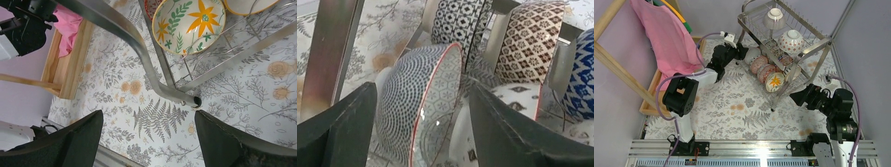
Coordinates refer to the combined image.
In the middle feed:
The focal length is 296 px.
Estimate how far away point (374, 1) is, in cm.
44.3
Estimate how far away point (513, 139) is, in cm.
8.0
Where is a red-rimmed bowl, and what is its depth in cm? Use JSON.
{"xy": [412, 115], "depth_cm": 20.1}
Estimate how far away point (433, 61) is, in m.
0.217
